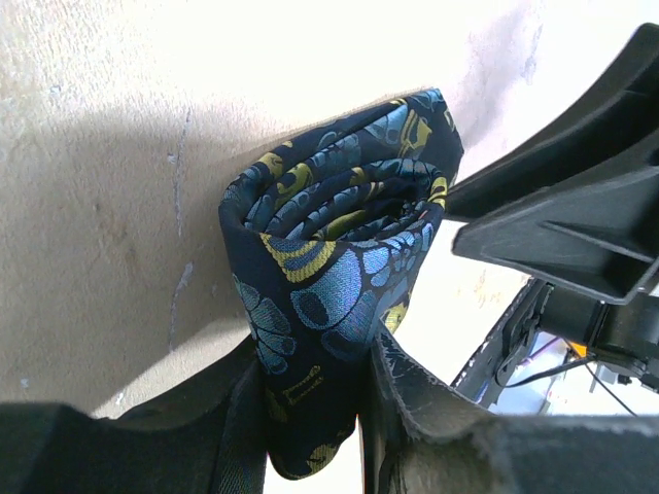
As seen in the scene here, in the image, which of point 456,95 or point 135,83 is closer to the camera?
point 135,83

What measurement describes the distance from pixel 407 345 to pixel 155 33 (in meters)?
0.231

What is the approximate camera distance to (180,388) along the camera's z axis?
0.089 meters

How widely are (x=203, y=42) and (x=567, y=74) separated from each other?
37.5 centimetres

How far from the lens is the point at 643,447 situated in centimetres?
3.1

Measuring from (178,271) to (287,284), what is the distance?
5.7cm

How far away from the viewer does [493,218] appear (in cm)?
17.6

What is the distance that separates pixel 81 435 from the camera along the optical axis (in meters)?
0.036

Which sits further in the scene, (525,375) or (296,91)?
(525,375)

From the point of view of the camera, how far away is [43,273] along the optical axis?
10.9 centimetres

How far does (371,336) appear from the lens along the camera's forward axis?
110 millimetres

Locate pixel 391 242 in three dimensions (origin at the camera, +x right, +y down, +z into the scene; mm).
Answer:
(15, -1, 105)

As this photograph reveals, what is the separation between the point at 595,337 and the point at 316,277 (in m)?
0.490

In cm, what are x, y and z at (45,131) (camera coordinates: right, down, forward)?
(-6.3, -2.6, 10.0)

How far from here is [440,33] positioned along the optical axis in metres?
0.209

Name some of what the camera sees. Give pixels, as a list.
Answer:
- tie (338,237)

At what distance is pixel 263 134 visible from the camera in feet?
0.481

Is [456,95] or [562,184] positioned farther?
[456,95]
